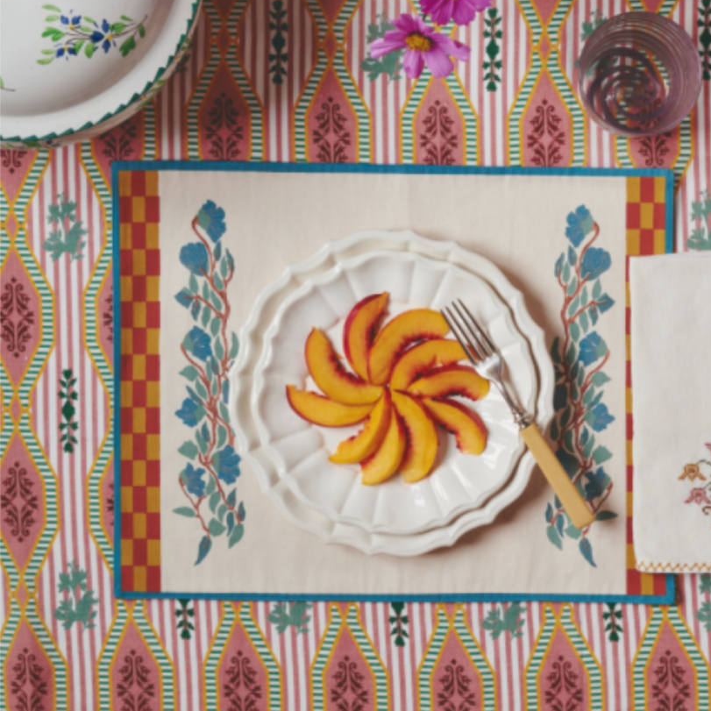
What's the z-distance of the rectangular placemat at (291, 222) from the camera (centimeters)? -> 101.7 cm.
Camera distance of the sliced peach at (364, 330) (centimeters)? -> 99.1 cm.
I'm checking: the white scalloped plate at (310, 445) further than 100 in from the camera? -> No.
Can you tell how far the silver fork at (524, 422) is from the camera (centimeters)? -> 97.1 cm.
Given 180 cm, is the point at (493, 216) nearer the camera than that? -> Yes.
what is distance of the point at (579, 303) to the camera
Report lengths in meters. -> 1.022 m.
